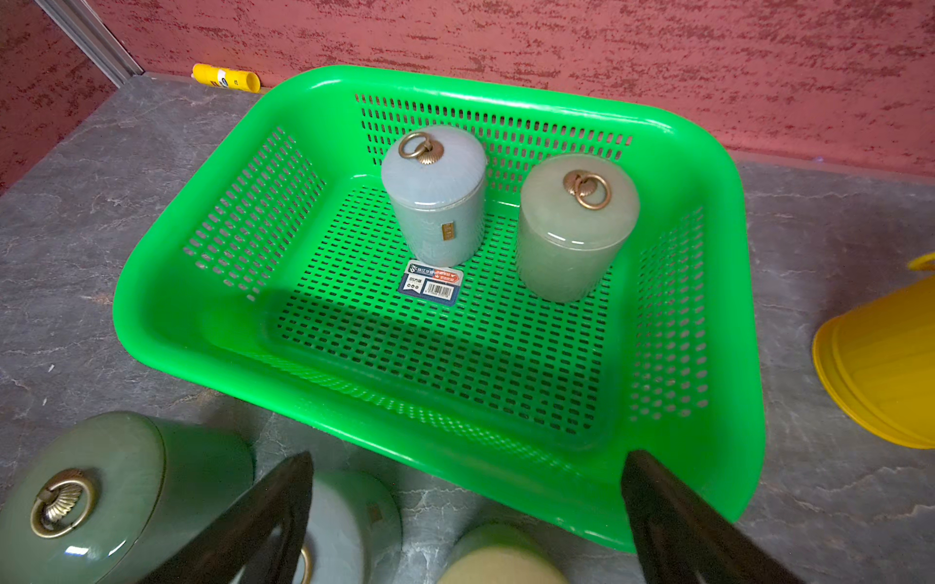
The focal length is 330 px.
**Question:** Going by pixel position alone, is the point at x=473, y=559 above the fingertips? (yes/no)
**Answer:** no

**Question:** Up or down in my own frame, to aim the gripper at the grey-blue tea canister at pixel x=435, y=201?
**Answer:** up

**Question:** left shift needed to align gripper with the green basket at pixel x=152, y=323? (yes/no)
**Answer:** yes

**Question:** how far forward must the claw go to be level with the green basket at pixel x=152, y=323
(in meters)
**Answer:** 0.104 m

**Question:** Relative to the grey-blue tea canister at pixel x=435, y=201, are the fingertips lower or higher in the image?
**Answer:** lower

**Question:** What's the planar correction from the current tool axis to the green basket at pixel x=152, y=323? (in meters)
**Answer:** left: 0.189 m, down: 0.020 m

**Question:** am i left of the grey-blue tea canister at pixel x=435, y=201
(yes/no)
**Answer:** no

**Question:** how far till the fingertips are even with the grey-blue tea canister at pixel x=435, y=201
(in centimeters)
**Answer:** 16.9 cm

